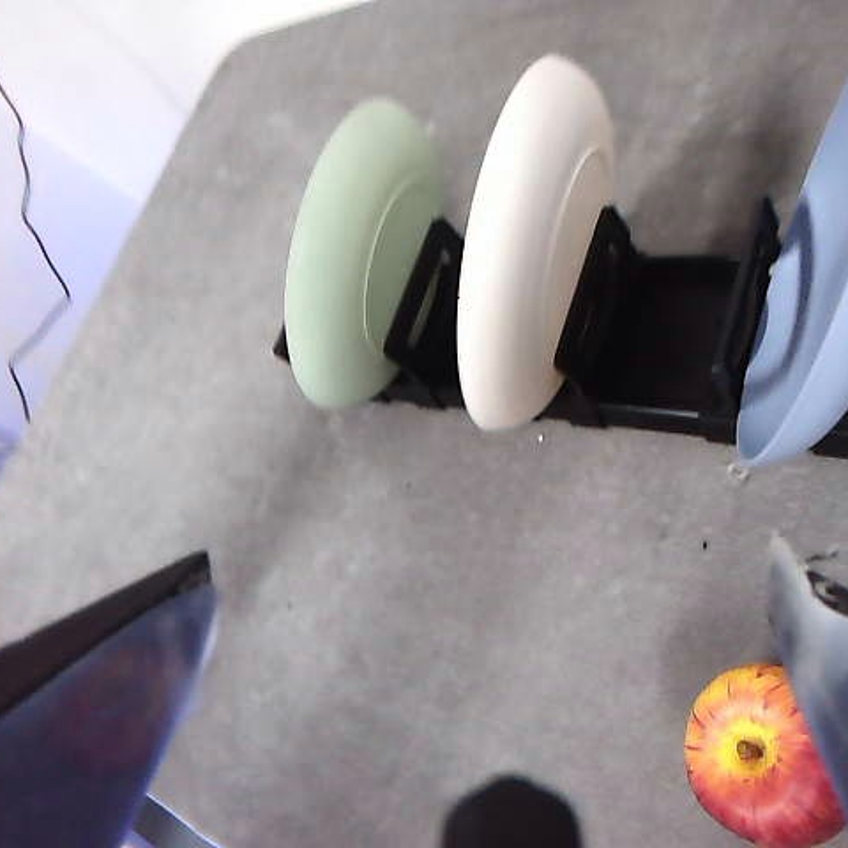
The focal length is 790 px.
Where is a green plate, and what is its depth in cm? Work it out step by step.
Position in the image: (373, 193)
Endpoints: (316, 403), (399, 106)
Span in the image = sqrt((399 - 316)^2 + (403 - 106)^2) = 308 px
Actual span ≈ 18.5 cm
Depth = focal length * actual span / span in the image = 790 * 18.5 / 308 = 47.5 cm
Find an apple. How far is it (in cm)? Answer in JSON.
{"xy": [755, 769], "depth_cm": 31.8}
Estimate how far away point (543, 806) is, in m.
0.410
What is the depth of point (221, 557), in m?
0.626
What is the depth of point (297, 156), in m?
0.816
